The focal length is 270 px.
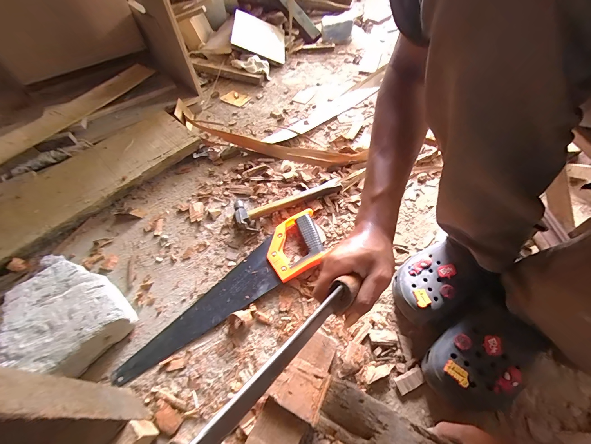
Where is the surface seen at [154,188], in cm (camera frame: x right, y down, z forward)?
(-35.9, -8.6, 68.1)

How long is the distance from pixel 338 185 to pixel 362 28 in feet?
3.46

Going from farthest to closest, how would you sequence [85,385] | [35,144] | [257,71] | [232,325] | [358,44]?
[358,44] → [257,71] → [35,144] → [232,325] → [85,385]

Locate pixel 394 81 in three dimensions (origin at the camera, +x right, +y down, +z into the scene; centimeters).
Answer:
(13.7, -19.3, 36.6)

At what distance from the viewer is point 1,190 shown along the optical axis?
0.62 meters

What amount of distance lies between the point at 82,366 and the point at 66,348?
0.05 meters

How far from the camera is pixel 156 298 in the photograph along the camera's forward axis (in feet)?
1.65

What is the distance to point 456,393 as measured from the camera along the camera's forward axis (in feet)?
1.16

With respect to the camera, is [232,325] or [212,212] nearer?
[232,325]

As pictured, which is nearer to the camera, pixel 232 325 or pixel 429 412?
pixel 429 412

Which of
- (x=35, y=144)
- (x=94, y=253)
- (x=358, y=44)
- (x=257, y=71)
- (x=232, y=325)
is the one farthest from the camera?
(x=358, y=44)

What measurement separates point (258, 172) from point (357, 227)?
0.39 meters

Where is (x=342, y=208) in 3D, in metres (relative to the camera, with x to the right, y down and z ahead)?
(0.107, -0.030, 0.597)

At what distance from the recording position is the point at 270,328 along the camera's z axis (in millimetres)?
457

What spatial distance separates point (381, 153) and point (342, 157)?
0.31 m

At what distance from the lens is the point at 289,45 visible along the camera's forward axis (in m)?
1.11

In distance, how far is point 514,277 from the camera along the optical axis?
351 mm

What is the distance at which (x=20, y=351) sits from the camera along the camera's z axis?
1.292 feet

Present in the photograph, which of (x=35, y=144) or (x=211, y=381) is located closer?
(x=211, y=381)

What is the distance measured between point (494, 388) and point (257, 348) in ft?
1.10

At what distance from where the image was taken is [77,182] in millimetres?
627

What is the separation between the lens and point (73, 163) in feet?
2.22

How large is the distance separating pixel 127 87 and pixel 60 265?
59.6 centimetres
